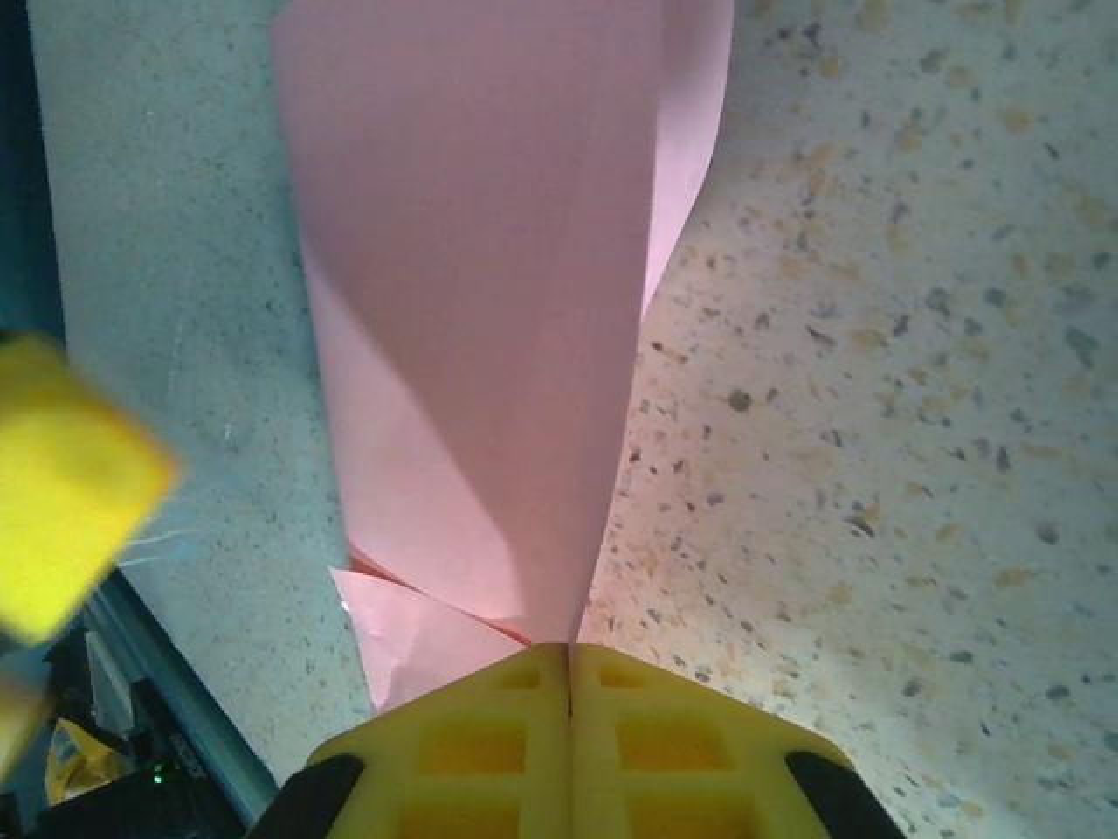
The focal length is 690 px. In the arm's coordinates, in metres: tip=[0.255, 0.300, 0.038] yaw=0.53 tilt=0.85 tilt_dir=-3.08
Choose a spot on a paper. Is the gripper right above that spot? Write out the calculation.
Paper: pixel (502, 156)
Spot straight below the gripper: (698, 620)
Offset right in the image ≈ -0.039 m
Offset up in the image ≈ 0.081 m
Image right, in the arm's axes = (cos(yaw), sin(yaw)) = (cos(0.53), sin(0.53)) = (0.863, 0.506)
Image up, in the arm's axes = (-sin(yaw), cos(yaw)) = (-0.506, 0.863)
Move = offset right × image right + offset up × image up = -0.039 × (0.863, 0.506) + 0.081 × (-0.506, 0.863) = (-0.075, 0.050) m
Goal = tip + move = (0.255, 0.300) + (-0.075, 0.050) = (0.180, 0.350) m
Length of the move = √((-0.075)² + 0.050²) = 0.090 m
Lined up (within 0.02 m)? 0.090 ≥ 0.02, so no
